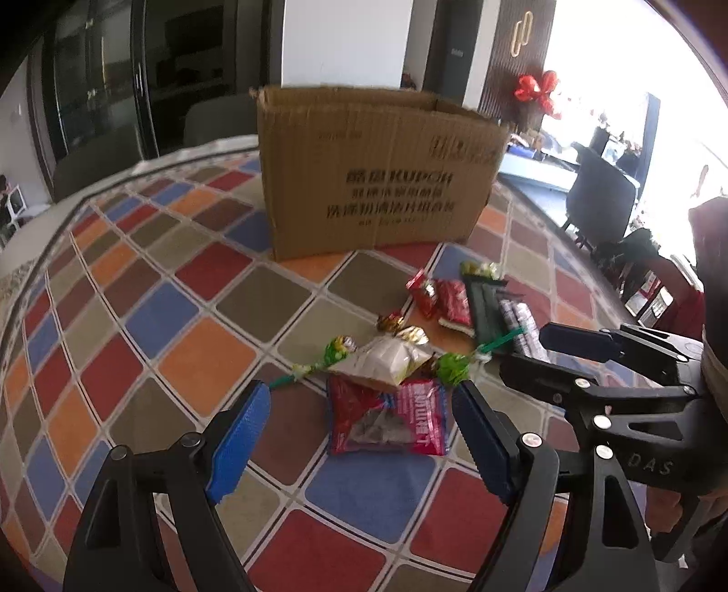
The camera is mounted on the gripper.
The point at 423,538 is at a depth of 12.9 cm.
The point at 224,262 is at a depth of 26.1 cm.
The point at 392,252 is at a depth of 29.0 cm.
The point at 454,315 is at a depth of 22.3 cm.
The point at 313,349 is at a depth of 21.0 cm.
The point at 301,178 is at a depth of 19.9 cm.
